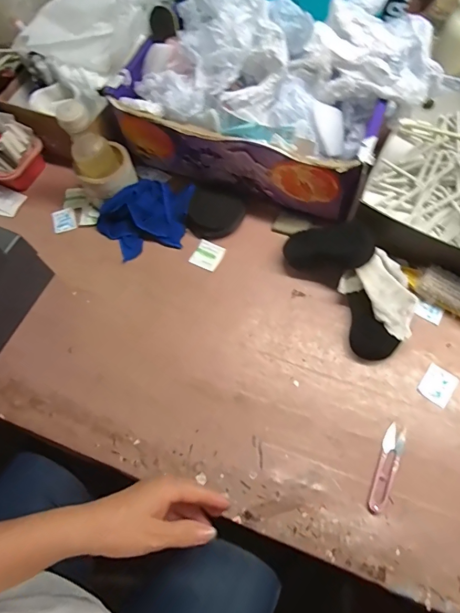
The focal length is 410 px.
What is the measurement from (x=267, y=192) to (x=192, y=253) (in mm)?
154

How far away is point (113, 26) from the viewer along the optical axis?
622 millimetres

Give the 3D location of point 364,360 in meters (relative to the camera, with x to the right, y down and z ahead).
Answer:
(0.185, 0.072, 0.570)

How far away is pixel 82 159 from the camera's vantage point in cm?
61.4

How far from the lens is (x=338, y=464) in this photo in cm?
52.4

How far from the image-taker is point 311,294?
61.0 cm

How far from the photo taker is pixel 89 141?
0.62m

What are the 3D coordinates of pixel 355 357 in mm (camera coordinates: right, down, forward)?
(174, 68, 574)

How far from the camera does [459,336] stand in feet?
1.87

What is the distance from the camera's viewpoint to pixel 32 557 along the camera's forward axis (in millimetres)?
379

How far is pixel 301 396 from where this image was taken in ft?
1.84

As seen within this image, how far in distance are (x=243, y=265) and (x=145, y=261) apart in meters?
0.16

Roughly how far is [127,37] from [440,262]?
58.0 centimetres

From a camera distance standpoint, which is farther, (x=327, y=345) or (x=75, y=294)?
(x=75, y=294)

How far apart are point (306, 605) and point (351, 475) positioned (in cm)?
104.9

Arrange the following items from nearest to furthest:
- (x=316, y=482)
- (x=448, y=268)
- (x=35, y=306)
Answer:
(x=316, y=482) → (x=448, y=268) → (x=35, y=306)

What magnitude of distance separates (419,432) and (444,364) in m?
0.10

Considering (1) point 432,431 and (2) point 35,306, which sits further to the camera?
(2) point 35,306

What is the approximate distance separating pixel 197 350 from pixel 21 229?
0.38 metres

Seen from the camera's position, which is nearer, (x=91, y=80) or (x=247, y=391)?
(x=247, y=391)

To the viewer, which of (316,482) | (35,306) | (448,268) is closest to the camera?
(316,482)

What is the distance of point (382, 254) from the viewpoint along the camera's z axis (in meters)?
0.56

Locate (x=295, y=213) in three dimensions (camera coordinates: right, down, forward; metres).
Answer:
(0.107, -0.153, 0.655)
